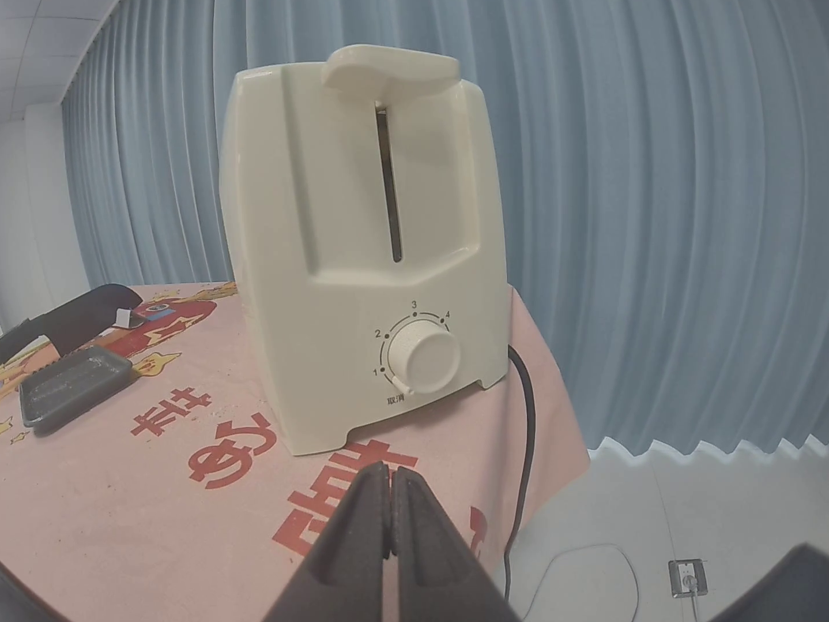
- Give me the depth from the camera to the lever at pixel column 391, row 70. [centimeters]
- 9.4 cm
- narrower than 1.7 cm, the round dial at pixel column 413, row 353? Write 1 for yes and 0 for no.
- 0
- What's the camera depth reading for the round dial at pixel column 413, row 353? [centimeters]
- 11.9 cm
